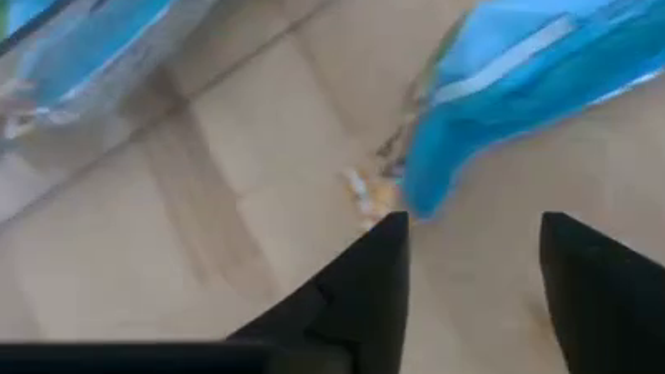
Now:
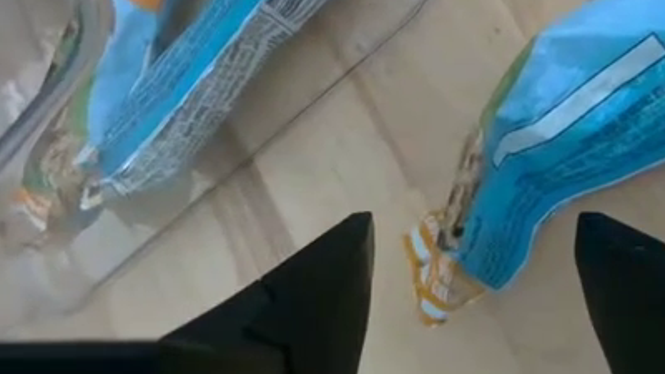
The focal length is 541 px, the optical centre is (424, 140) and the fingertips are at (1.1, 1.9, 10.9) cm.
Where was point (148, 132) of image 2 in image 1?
[97, 63]
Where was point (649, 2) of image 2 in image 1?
out of view
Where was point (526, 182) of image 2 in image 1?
[455, 127]
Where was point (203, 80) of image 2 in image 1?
[157, 21]
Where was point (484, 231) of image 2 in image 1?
[418, 166]
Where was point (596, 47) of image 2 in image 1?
[519, 20]
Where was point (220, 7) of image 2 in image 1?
out of view
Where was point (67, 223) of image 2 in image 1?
out of view
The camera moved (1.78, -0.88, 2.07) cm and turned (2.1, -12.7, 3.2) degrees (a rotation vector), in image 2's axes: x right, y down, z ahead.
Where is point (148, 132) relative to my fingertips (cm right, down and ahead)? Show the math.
In image 1: (97, 63)
Lens distortion: small
Corrected for the turn = (97, 63) rotated by (-2.1, 12.7, -3.2) degrees = (242, 103)
Parallax in x = 242 − 148 = 94 px
Pixels from centre = 242 − 424 = -182 px
Depth = (focal length × move right − pixels from centre × move ahead) ÷ parallax = (541 × 1.78 − (-182) × 2.07) ÷ 94 = (962.98 − (-376.74)) ÷ 94 = 1339.72 ÷ 94 = 14.3 cm
Right of the camera = (x − centre x) × depth ÷ focal length = (148 − 424) × 14.3 ÷ 541 = -7.3 cm
Down from the camera = (y − centre y) × depth ÷ focal length = (132 − 140) × 14.3 ÷ 541 = -0.2 cm
Offset = (right, down, depth) − fingertips = (-7.3, -0.2, 14.3) − (1.1, 1.9, 10.9) = (-8.4, -2.1, 3.4) cm
Between the fingers? no
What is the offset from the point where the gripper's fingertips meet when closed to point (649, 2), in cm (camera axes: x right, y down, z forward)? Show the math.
In image 1: out of view, so can't triangulate
Depth by eye ≈ 10.8 cm
Right of the camera = (x − centre x) × depth ÷ focal length = (649 − 424) × 10.8 ÷ 541 = 4.5 cm
Down from the camera = (y − centre y) × depth ÷ focal length = (2 − 140) × 10.8 ÷ 541 = -2.8 cm
Offset = (right, down, depth) − fingertips = (4.5, -2.8, 10.8) − (1.1, 1.9, 10.9) = (3.4, -4.7, -0.1) cm
Between the fingers? no
